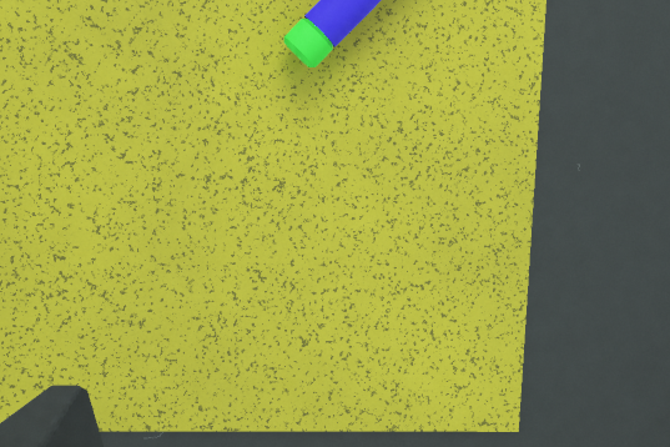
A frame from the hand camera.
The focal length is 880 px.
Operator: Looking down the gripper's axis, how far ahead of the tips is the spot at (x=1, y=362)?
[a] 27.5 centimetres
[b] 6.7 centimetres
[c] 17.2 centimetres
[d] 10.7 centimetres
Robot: d
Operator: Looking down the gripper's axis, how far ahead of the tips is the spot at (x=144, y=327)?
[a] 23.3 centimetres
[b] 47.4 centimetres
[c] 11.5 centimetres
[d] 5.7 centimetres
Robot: c
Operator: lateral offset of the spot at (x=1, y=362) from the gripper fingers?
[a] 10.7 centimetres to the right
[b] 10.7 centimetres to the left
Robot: b
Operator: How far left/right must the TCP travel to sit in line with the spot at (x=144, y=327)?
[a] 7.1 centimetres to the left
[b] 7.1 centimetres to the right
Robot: a
